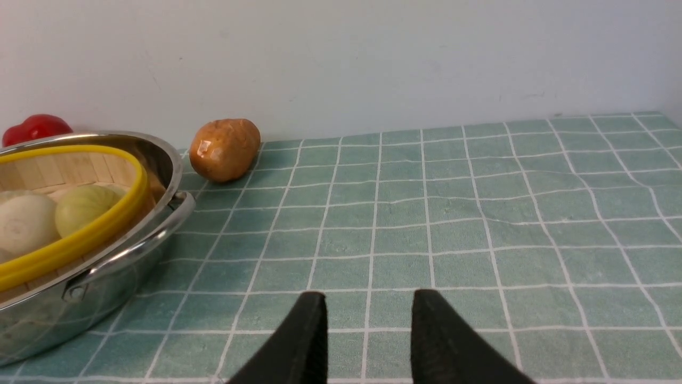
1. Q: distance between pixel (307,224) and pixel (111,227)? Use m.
0.156
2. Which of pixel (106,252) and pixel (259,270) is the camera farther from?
pixel (259,270)
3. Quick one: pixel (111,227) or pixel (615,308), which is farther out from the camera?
pixel (111,227)
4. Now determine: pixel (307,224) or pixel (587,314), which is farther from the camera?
pixel (307,224)
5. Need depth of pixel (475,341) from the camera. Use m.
0.089
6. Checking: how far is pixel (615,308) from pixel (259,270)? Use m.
0.251
